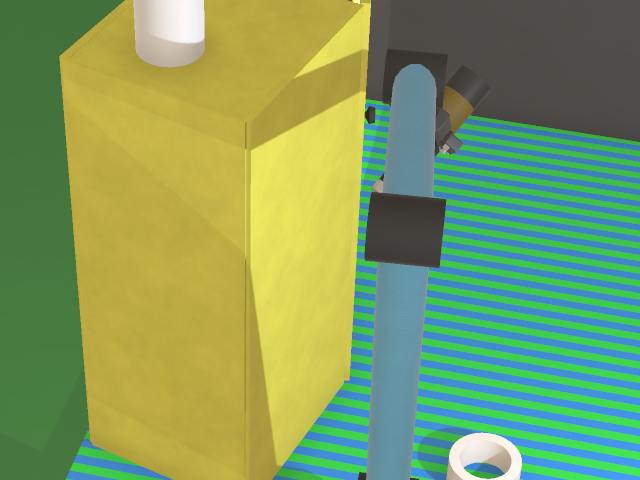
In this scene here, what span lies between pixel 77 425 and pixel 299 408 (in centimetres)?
111.2

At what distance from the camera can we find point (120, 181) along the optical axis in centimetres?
223.9

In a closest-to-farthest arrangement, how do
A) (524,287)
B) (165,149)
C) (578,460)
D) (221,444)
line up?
(165,149) → (221,444) → (578,460) → (524,287)

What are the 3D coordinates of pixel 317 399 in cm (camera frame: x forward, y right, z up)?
(263.5, -0.4, -24.1)

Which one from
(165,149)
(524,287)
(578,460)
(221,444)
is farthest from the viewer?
(524,287)

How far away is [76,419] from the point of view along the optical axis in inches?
141.21

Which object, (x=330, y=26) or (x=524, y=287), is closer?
(x=330, y=26)

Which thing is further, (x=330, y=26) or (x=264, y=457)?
(x=264, y=457)

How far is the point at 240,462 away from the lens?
8.067ft

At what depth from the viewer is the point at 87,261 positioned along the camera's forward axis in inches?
93.11

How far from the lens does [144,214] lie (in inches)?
88.71

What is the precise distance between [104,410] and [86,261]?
283 mm

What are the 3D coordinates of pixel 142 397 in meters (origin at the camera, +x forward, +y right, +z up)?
(2.482, -0.253, -0.224)

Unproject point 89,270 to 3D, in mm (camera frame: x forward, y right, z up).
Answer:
(2374, -314, -42)

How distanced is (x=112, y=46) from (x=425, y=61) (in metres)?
0.432

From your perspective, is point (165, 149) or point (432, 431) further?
point (432, 431)

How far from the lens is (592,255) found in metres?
2.979

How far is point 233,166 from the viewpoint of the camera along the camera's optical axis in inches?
83.61

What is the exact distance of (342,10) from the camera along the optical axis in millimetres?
2265

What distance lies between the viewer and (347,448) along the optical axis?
262.0 cm

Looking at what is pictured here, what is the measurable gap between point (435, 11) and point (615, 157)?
42.6 cm

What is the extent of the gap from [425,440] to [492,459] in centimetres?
10.8

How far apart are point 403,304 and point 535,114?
134.4 cm
